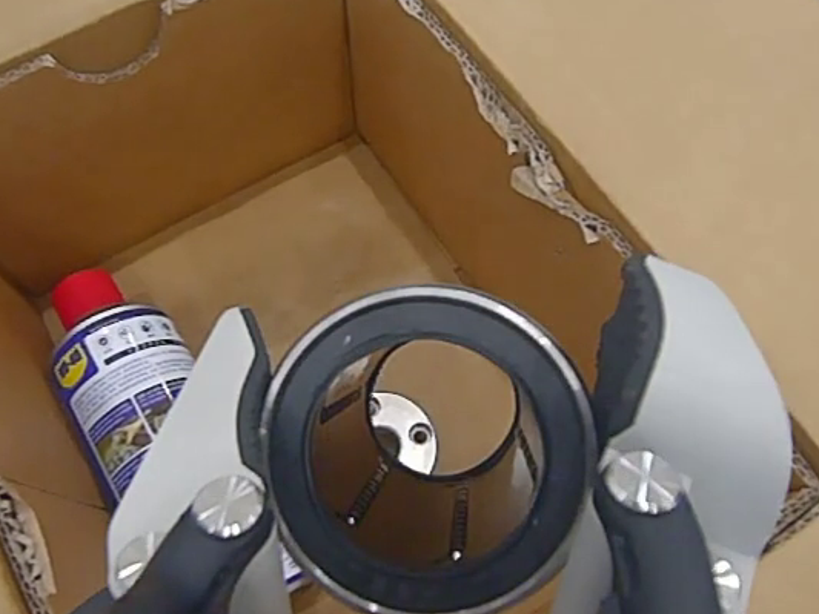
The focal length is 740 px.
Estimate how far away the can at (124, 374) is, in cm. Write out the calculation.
Physical span ~ 6.2 cm
Edges: (62, 404), (186, 346)
Span in pixels = sqrt((186 - 62)**2 + (404 - 346)**2) = 137 px
Distance from the camera = focal length * physical span / span in pixels = 740 * 6.2 / 137 = 33.5 cm
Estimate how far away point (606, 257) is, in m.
0.274
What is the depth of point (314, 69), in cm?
39.1
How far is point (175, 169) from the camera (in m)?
0.397
